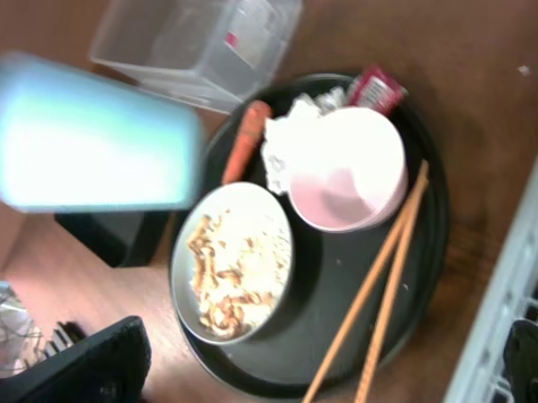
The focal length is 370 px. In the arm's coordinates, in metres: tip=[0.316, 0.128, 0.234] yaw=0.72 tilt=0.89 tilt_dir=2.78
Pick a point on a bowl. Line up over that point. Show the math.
Bowl: at (240, 197)
Where the gripper would land: (473, 330)
Gap right in the picture ≈ -0.249 m
Gap up in the picture ≈ 0.152 m
Picture right, in the arm's axes = (cos(yaw), sin(yaw)) = (cos(0.72), sin(0.72)) = (0.752, 0.659)
Picture up, in the arm's axes = (-sin(yaw), cos(yaw)) = (-0.659, 0.752)
Move = gap right · picture right + gap up · picture up = -0.249 · (0.752, 0.659) + 0.152 · (-0.659, 0.752) = (-0.287, -0.050) m
Goal = tip + move = (0.316, 0.128) + (-0.287, -0.050) = (0.029, 0.078) m
Distance to move = √((-0.287)² + (-0.050)²) = 0.291 m
Lined up already (within 0.02 m)? 0.291 ≥ 0.02, so no
